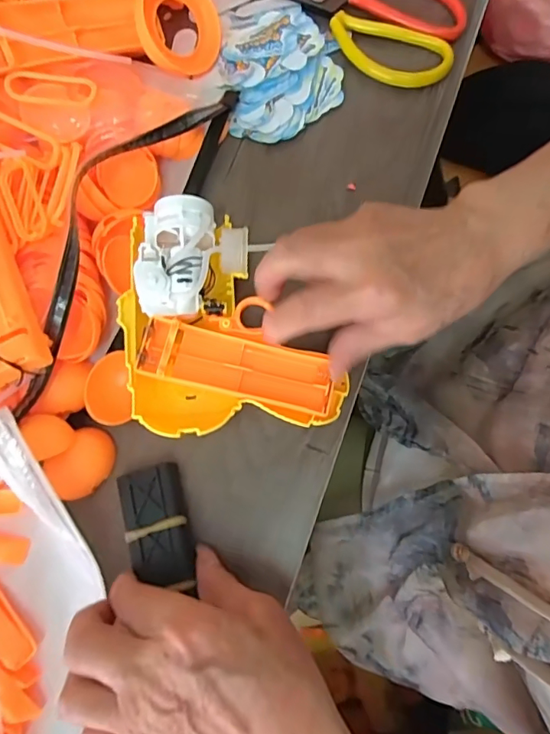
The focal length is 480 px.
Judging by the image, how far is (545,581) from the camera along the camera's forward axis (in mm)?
195

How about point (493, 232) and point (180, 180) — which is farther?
point (180, 180)

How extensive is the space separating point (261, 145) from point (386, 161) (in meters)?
0.088

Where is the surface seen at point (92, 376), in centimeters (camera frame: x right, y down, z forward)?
(-10.7, 0.5, 29.4)

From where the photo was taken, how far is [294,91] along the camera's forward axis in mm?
325

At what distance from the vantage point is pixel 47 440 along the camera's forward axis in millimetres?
276

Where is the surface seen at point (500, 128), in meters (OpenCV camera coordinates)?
(0.264, -0.279, 0.523)

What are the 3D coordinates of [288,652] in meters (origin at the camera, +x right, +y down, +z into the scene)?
(0.007, 0.129, 0.223)

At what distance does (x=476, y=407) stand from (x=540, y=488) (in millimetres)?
97

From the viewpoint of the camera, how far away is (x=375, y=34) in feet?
1.096

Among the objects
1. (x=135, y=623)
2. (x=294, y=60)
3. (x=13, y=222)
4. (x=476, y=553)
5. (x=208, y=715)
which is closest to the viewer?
(x=208, y=715)

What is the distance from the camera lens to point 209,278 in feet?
0.941

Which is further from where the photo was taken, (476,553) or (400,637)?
(400,637)

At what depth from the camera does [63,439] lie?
283mm

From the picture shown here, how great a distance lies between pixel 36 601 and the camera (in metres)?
0.294

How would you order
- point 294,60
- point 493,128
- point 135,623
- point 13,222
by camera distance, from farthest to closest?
1. point 493,128
2. point 294,60
3. point 13,222
4. point 135,623

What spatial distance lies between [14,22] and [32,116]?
5.6cm

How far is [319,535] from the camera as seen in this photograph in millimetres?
368

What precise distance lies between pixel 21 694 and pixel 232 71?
1.299 feet

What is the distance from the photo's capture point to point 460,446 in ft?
0.935

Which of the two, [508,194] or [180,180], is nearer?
[508,194]

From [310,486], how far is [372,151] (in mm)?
227
